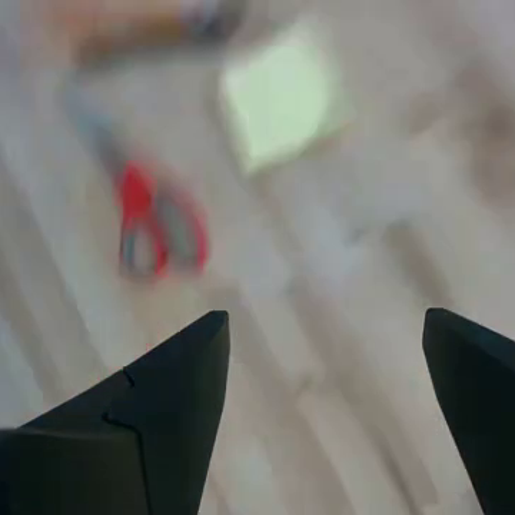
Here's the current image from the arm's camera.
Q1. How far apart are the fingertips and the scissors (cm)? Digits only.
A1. 27.6

